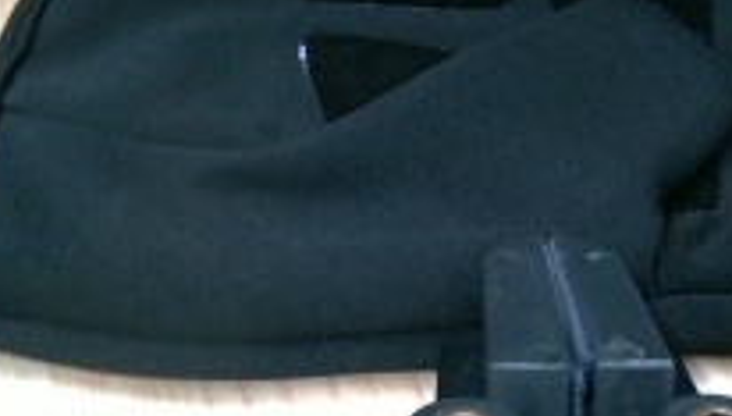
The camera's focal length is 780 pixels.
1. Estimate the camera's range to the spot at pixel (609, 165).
Around 12.0 centimetres.
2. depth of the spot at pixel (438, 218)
Around 12.0 centimetres.
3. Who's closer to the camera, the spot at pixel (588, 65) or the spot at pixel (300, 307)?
The spot at pixel (300, 307).
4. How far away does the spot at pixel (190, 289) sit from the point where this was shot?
Around 11.4 centimetres.
